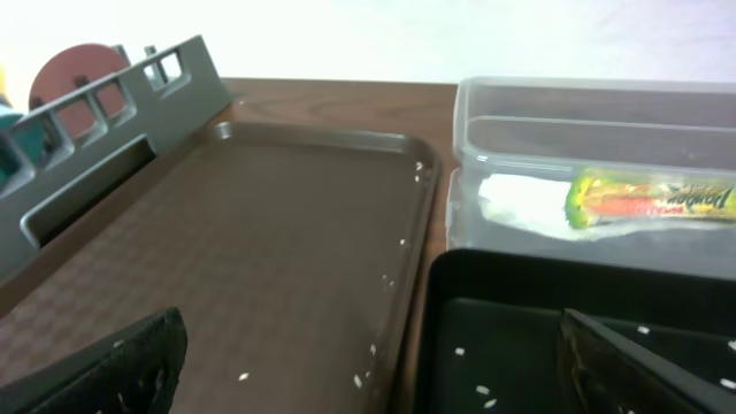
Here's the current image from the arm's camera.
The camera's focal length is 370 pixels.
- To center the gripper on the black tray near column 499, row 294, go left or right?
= right
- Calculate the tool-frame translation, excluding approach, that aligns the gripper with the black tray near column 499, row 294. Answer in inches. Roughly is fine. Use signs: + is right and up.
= [4, -4]
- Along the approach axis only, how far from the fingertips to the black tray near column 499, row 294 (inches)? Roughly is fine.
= 5
